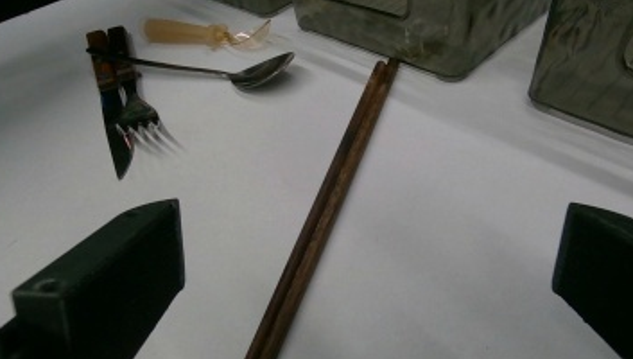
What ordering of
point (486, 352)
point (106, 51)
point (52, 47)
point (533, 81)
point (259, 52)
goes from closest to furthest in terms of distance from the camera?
point (486, 352) → point (533, 81) → point (259, 52) → point (106, 51) → point (52, 47)

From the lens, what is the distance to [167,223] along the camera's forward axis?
8.4 cm

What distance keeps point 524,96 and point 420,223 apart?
0.103 meters

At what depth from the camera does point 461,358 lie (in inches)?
4.96

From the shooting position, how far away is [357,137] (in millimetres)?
206

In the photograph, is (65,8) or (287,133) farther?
(65,8)

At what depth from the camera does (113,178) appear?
22.6 cm

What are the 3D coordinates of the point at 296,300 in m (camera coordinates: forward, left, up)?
(0.151, 0.007, -0.047)

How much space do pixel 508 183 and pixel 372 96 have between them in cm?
9.3

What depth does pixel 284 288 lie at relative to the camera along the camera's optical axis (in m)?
0.155

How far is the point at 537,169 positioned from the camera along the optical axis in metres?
0.172

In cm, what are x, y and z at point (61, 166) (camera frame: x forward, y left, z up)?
(24.4, 15.7, 0.8)

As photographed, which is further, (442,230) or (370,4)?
(370,4)

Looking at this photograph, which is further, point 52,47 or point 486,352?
point 52,47

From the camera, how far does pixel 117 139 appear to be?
24.9 centimetres

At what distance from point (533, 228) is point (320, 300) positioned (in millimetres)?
90

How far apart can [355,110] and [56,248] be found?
0.171 metres

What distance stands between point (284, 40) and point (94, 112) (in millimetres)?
148

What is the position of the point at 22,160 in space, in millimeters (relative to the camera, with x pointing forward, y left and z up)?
(257, 190, 12)

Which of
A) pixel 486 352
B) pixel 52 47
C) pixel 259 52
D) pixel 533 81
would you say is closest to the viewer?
pixel 486 352

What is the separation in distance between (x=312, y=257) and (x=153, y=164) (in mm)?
121

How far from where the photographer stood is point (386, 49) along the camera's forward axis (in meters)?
0.250

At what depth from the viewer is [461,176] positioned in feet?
0.583
